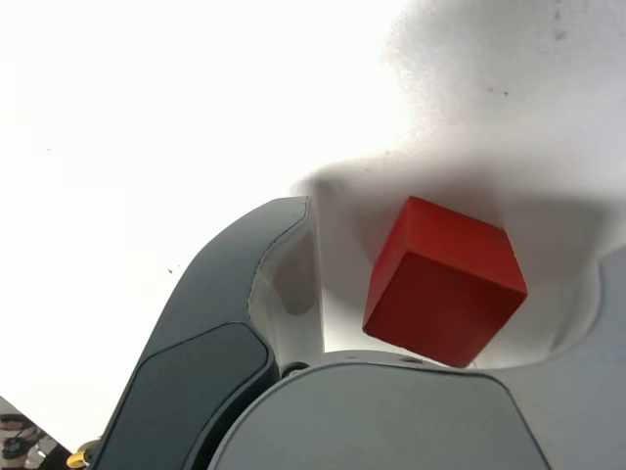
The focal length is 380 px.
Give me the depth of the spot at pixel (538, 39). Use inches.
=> 4.5in
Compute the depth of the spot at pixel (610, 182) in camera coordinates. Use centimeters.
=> 12.9cm
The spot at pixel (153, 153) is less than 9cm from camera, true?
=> Nope
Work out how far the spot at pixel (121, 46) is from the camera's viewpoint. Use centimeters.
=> 14.4cm
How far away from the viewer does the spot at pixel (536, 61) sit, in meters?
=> 0.116m
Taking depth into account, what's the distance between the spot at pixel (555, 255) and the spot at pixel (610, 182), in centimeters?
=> 3.2cm
